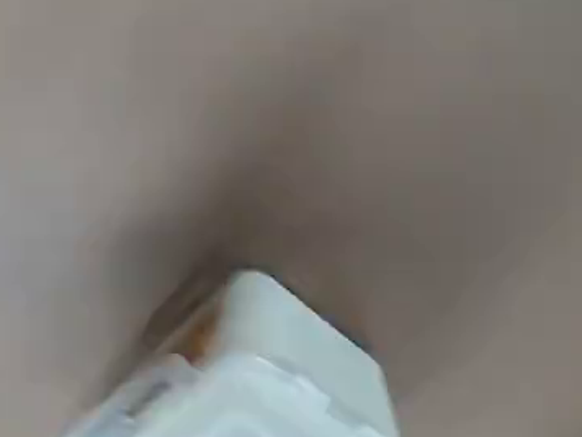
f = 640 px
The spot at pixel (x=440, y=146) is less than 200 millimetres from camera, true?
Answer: no
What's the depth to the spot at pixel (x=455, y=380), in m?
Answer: 0.460 metres
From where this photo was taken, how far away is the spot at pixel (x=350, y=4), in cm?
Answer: 34.5 centimetres
